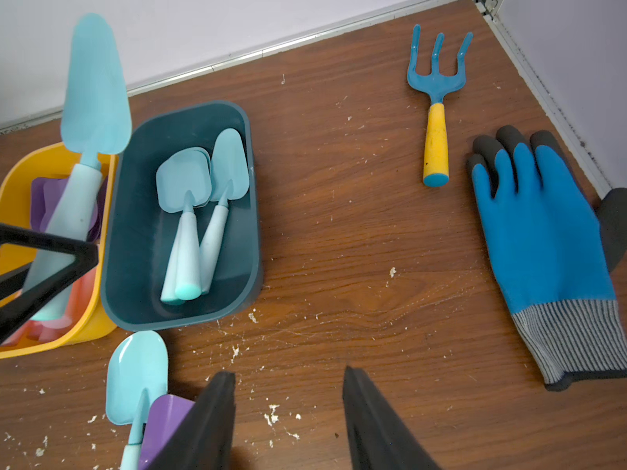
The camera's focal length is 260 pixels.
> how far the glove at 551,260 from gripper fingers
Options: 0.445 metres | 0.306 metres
0.306 metres
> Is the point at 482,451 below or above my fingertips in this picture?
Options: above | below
below
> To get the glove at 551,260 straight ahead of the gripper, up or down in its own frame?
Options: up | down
down
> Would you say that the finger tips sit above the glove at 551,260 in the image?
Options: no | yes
no
